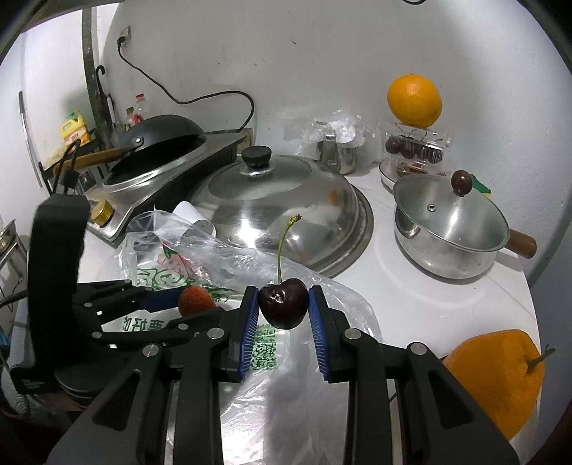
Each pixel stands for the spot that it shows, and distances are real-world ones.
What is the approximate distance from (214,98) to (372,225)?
21.87 inches

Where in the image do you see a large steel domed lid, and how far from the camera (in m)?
[286, 211], 0.250 m

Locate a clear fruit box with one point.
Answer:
[414,150]

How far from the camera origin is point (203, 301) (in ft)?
0.558

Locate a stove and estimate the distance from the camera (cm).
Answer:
(157, 150), 41.3 cm

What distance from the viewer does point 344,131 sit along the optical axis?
0.347 m

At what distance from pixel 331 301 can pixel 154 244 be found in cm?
21.2

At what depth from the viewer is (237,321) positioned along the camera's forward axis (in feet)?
0.288

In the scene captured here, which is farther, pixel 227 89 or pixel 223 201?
pixel 227 89

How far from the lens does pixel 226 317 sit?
0.300 feet

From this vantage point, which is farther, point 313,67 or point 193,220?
point 313,67

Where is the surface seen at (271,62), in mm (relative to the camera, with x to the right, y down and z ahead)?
(-27, -415, 413)

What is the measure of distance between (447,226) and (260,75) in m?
0.521

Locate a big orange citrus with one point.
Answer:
[497, 375]

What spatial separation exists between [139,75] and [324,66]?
0.719 meters

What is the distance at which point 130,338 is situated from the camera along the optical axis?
0.098 meters

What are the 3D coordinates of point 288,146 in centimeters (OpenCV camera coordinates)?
(1.4, -22.9, 54.6)

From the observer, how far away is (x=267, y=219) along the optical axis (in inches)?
9.78

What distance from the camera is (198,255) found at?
0.683 ft

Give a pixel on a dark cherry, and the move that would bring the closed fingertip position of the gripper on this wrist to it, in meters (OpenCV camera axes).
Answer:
(284,303), offset (0.000, -0.001, -0.020)

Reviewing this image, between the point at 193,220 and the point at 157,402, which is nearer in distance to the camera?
the point at 157,402

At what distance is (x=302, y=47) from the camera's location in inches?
14.34
